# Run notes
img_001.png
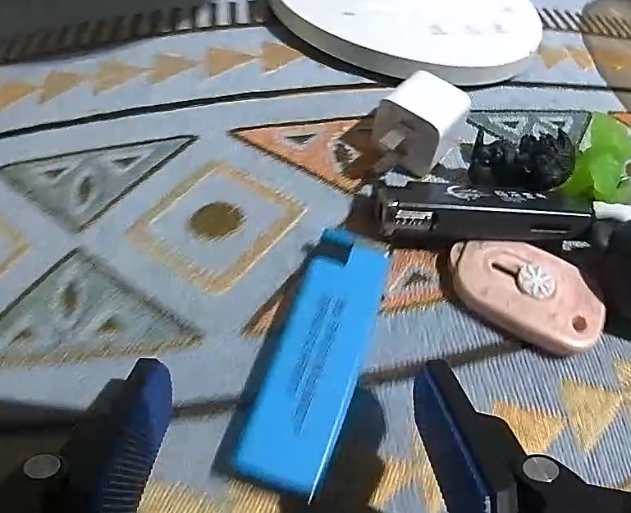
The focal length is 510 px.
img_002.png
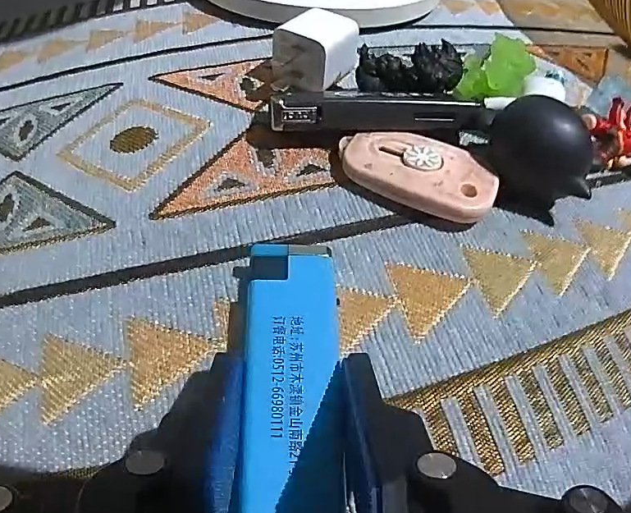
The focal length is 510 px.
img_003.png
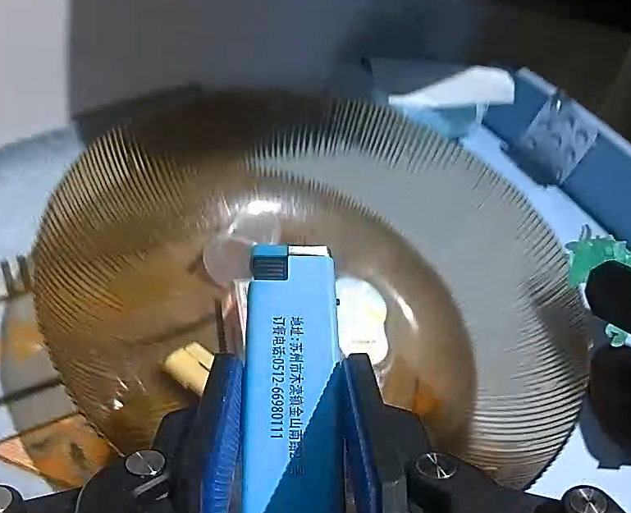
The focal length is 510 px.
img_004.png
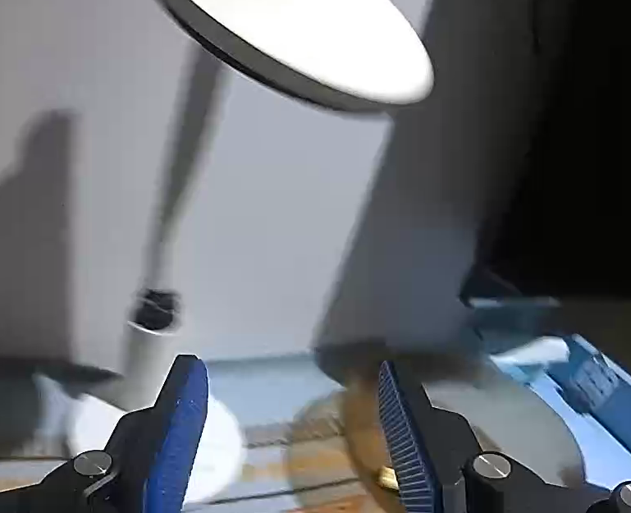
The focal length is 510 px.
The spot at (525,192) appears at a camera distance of 0.463 m.
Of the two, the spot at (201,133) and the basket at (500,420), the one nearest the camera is the spot at (201,133).
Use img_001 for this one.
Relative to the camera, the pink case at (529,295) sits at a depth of 0.150 m.
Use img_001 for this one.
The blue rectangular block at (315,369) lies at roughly 0.131 m from the camera.
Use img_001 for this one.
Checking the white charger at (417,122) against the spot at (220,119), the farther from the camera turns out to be the spot at (220,119).
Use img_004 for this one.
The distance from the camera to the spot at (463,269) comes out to 0.635 m.
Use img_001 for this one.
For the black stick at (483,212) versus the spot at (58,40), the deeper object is the spot at (58,40).
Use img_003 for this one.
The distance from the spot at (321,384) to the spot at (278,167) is 0.222 m.
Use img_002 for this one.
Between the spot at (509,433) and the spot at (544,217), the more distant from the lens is the spot at (544,217).
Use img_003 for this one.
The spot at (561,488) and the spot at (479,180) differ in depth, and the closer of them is the spot at (561,488).
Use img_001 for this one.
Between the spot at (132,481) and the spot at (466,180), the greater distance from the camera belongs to the spot at (466,180).
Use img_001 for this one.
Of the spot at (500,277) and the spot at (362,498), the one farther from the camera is the spot at (500,277).
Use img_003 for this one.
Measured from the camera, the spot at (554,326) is 0.243 m away.
